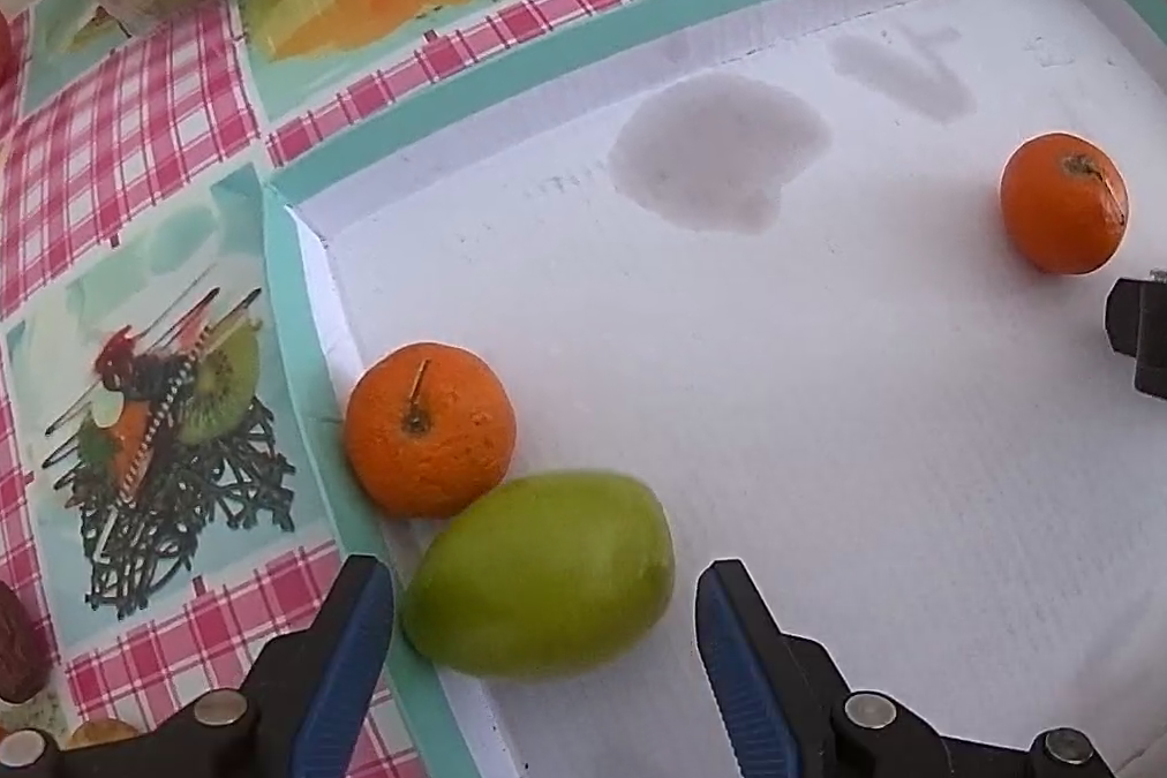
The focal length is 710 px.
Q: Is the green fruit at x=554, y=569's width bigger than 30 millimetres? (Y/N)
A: Y
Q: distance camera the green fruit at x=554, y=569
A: 115 millimetres
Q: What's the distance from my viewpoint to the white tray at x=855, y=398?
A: 149 millimetres
